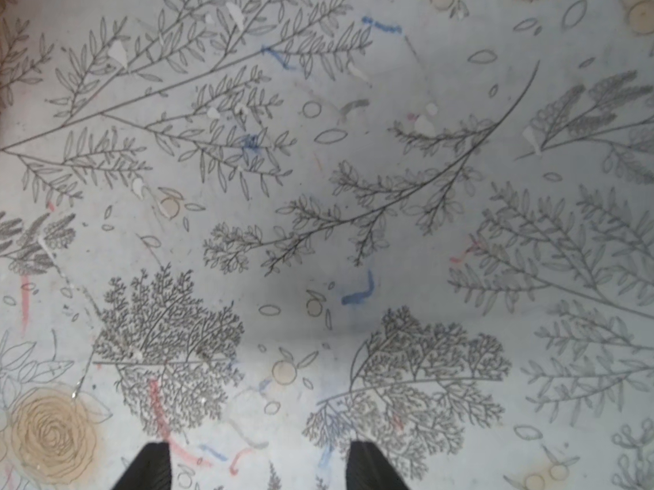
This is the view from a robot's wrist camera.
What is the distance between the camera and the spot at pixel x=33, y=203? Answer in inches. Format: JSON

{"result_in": 5.3}

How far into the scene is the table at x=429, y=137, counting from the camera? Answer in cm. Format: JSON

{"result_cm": 14.3}

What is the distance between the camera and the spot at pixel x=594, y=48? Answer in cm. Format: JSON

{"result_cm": 14.6}

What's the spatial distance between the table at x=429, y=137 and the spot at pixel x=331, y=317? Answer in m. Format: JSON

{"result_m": 0.068}

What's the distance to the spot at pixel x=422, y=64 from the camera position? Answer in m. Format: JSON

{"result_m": 0.142}

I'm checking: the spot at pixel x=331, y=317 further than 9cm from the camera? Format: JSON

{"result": true}

